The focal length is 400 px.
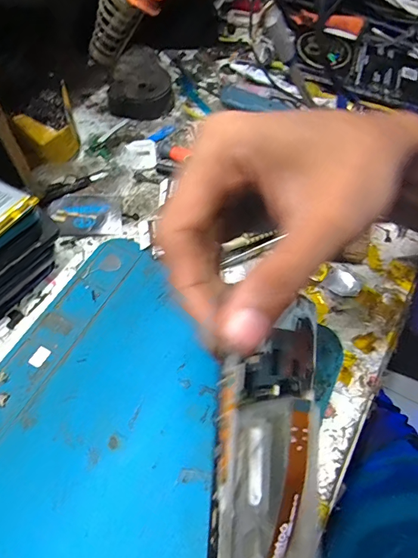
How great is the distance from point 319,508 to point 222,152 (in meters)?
0.200

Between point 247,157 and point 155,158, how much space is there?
9.64 inches

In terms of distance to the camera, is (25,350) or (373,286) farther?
(373,286)

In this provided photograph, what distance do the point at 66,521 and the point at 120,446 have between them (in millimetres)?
45

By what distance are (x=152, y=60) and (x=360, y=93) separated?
0.216 meters

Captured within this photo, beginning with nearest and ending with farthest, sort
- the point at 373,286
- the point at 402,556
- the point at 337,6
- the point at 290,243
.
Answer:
the point at 290,243 → the point at 373,286 → the point at 402,556 → the point at 337,6

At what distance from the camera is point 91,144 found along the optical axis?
1.227 ft

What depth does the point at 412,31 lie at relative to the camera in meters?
0.463

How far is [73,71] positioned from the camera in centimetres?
42.0

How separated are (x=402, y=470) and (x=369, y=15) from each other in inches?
22.00

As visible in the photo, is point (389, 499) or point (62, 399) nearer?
point (62, 399)

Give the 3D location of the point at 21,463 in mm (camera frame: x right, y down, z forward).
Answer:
(-108, 107, 231)

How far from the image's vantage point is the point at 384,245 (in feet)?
1.046

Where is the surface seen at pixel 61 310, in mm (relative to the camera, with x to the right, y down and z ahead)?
(-104, 23, 282)

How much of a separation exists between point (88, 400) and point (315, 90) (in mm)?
367

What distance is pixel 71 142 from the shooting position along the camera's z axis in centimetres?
35.1

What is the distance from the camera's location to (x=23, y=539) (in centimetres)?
21.1

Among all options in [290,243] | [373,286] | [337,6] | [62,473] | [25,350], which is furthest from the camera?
[337,6]

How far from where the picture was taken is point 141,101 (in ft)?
1.251

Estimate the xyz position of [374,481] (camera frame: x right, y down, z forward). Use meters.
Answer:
(0.191, 0.233, 0.453)

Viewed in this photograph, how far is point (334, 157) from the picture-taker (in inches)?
5.62

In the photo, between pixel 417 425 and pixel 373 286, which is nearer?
pixel 373 286

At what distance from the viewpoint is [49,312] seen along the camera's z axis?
0.283 m
